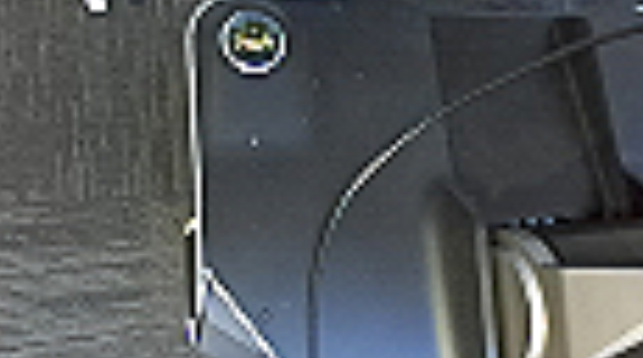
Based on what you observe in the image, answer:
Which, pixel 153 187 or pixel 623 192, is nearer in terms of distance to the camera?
pixel 623 192

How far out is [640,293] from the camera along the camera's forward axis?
27.5 cm

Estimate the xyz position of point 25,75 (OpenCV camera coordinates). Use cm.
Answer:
(-36.0, -12.5, 65.8)

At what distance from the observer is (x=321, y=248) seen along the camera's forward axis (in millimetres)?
412

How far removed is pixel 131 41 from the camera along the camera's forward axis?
69.0 centimetres

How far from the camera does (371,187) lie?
1.427ft

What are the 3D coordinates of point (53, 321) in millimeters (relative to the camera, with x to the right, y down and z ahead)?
(-322, 173, 625)

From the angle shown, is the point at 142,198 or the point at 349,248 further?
the point at 142,198

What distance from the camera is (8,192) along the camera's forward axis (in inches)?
25.04

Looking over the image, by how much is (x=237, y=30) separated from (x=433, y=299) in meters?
0.28

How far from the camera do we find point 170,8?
70.7cm

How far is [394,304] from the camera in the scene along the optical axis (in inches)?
16.19

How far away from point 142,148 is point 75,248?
148 mm

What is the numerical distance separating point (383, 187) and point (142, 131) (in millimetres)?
377

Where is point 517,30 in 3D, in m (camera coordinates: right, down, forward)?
(0.222, -0.168, 0.563)

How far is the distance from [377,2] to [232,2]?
0.14m

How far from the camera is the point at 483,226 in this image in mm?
403

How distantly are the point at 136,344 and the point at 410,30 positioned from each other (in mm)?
496

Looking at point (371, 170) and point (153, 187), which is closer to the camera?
point (371, 170)

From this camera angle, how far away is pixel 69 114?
2.172ft

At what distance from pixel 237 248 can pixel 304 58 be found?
0.18 metres
